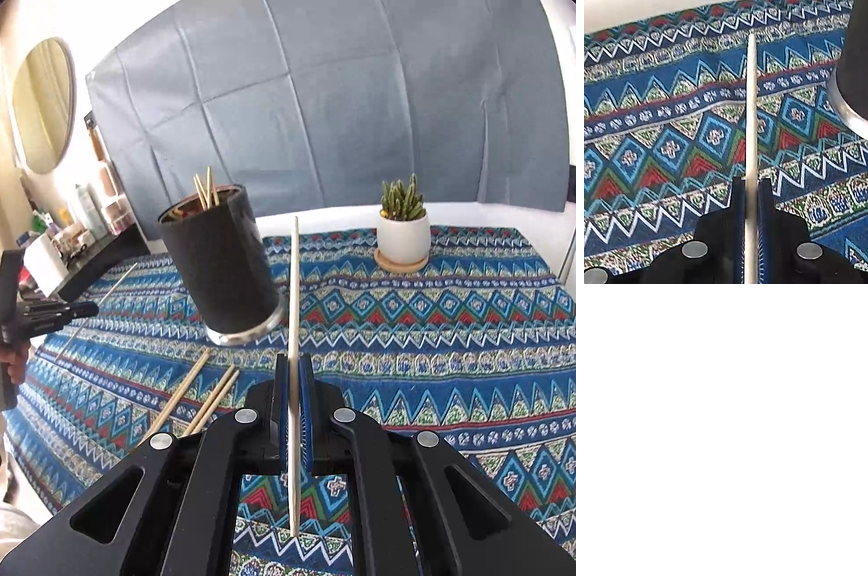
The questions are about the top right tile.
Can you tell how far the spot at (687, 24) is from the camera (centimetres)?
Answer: It's roughly 35.4 cm from the lens.
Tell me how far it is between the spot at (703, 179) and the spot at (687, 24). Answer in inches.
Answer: Close to 8.0 in.
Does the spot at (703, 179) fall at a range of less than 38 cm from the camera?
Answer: yep
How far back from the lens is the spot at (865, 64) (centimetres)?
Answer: Roughly 21.9 cm.
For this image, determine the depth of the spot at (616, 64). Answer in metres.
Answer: That's 0.323 m.
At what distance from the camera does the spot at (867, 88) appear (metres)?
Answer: Somewhere near 0.230 m.
